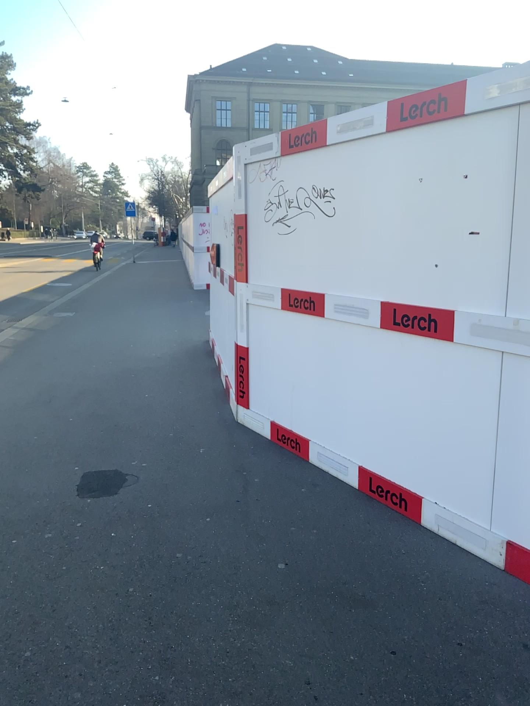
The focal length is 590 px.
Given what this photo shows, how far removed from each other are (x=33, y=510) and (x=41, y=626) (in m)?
1.04

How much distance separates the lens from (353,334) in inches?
134

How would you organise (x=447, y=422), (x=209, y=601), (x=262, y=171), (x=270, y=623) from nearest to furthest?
1. (x=270, y=623)
2. (x=209, y=601)
3. (x=447, y=422)
4. (x=262, y=171)

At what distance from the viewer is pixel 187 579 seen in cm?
258

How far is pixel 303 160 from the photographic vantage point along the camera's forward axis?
3660 mm

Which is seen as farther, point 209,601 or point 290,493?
point 290,493

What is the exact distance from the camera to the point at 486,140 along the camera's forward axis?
2480mm

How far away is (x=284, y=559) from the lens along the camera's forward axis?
8.96ft

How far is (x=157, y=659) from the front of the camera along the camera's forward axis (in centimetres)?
211

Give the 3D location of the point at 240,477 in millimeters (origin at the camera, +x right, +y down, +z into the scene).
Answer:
(-148, 822, 3682)

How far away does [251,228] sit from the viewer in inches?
166

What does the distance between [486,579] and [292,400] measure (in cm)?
180

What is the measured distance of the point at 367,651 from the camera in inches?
83.8

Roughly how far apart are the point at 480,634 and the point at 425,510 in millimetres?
860

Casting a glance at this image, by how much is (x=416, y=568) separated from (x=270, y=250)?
2.26 m

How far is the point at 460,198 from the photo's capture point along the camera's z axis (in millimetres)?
2623

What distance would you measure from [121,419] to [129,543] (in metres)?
1.84

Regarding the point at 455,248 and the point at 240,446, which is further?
the point at 240,446

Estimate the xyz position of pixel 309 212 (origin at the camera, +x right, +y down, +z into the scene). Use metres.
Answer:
(0.28, -0.82, 3.64)

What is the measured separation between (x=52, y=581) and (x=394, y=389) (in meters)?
1.89

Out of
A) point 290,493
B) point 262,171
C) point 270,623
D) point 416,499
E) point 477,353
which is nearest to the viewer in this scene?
point 270,623

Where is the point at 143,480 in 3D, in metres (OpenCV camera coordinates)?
(-0.73, 0.82, 3.61)

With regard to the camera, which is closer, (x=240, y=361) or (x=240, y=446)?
(x=240, y=446)
